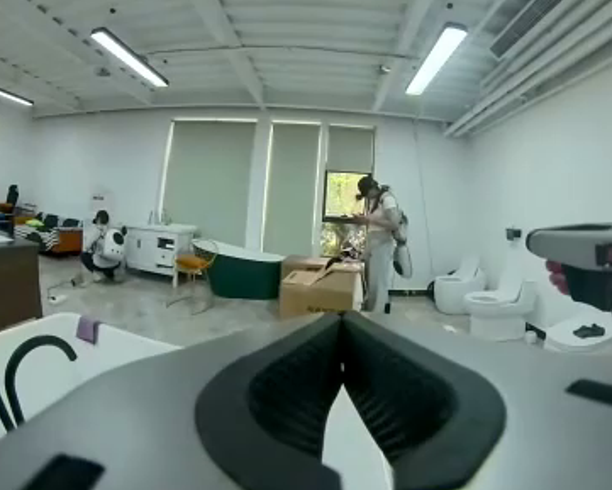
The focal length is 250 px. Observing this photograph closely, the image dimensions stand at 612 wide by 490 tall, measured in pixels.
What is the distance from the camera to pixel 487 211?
279.7 centimetres

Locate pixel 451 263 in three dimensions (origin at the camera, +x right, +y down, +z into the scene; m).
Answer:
(2.063, 0.330, 3.336)

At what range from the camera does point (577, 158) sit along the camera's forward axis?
133.1cm

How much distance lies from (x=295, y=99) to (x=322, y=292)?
8.235 feet

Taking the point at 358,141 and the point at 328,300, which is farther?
the point at 358,141

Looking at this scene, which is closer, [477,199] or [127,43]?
[127,43]

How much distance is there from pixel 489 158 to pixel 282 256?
3032 mm

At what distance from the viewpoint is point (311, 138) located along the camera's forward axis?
3506mm

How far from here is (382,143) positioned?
10.848 ft

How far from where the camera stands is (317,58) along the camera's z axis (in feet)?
7.344

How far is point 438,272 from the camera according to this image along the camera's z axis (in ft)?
11.050

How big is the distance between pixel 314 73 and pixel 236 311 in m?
2.808

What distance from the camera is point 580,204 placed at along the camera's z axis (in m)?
1.362

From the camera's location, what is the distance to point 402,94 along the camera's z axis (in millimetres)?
2788

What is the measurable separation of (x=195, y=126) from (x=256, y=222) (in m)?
1.763

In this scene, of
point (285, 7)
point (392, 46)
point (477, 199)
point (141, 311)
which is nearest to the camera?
point (285, 7)

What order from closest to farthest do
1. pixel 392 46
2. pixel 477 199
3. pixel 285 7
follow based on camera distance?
pixel 285 7
pixel 392 46
pixel 477 199

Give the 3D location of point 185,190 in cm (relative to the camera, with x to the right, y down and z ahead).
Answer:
(-179.0, -74.7, 360.7)

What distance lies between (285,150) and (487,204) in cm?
291.2

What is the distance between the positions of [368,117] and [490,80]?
175.2cm

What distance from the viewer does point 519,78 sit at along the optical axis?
56.40 inches

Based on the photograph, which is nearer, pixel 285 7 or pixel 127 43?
pixel 285 7

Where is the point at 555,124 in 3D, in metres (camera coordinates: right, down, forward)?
(2.273, -1.013, 1.508)
